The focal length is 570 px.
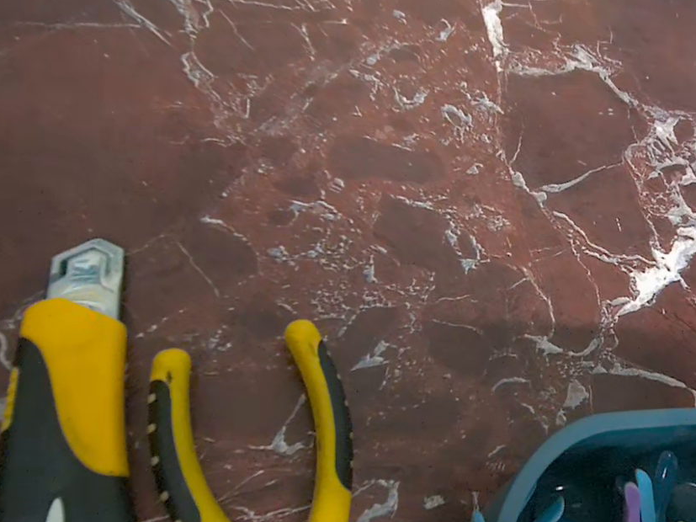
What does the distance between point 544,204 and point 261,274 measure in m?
0.138

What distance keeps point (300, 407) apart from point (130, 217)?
0.307 feet

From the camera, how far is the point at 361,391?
0.235 metres

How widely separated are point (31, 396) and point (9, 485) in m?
0.024

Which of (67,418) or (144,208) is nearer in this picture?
(67,418)

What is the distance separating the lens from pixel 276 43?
292 mm

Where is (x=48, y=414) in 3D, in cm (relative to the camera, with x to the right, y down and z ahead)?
(-8.3, 4.3, 20.5)

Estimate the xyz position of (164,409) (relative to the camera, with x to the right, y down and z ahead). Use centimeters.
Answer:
(-5.4, 4.5, 21.0)

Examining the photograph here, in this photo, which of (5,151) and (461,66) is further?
(461,66)

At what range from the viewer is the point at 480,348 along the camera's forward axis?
246 mm

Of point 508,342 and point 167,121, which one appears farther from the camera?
point 167,121

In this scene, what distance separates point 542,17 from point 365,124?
143 mm

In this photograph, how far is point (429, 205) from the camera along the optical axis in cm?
27.0

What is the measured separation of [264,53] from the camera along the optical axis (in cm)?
28.9

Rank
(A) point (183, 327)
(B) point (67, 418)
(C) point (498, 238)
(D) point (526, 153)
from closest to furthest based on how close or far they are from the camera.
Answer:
1. (B) point (67, 418)
2. (A) point (183, 327)
3. (C) point (498, 238)
4. (D) point (526, 153)

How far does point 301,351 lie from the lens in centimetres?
22.2

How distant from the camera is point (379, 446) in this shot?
0.746ft

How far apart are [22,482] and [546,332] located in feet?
0.618

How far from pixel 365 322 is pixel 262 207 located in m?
0.063

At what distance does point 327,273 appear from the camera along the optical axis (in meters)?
0.251

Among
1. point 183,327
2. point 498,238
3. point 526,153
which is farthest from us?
point 526,153

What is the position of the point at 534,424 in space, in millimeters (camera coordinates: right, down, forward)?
(81, 67, 236)

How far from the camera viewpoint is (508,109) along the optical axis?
0.298 m
